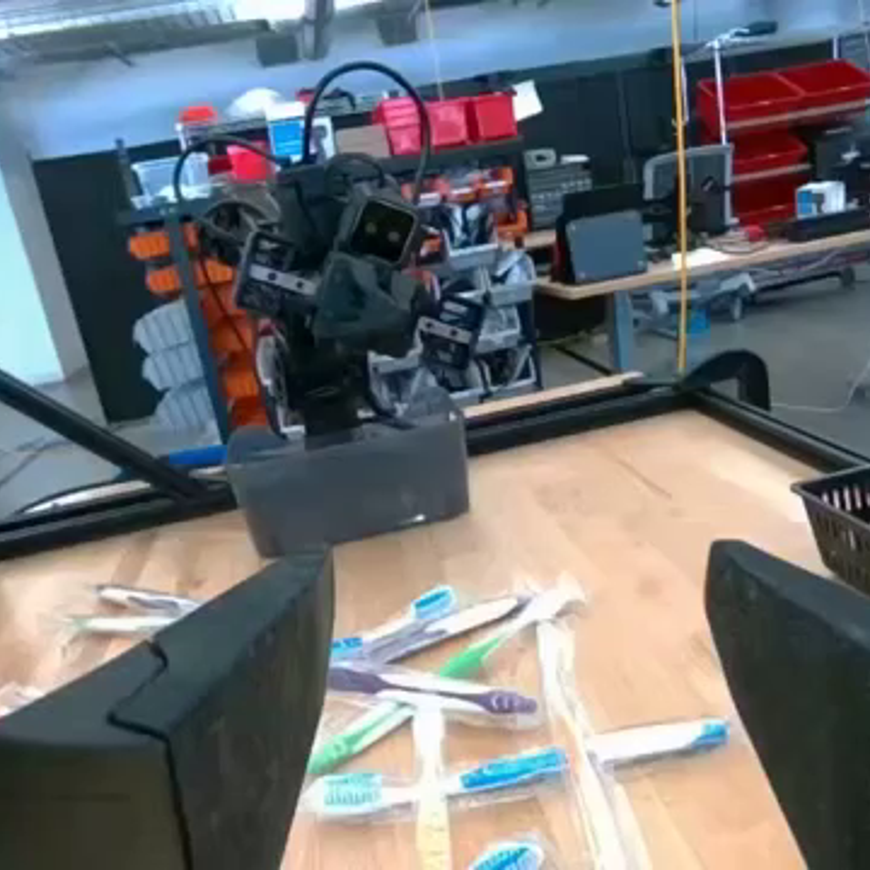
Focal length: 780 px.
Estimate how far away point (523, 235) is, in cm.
247.5
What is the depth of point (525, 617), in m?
0.464
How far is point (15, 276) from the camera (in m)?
4.952
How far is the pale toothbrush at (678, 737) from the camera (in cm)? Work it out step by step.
True size ≈ 6.1 cm
Edge pixels: (591, 752), (727, 729)
Apparent size = sqrt((727 - 591)^2 + (752 - 729)^2) = 138 px
Distance = focal length * true size / apparent size = 780 * 6.1 / 138 = 34.5 cm
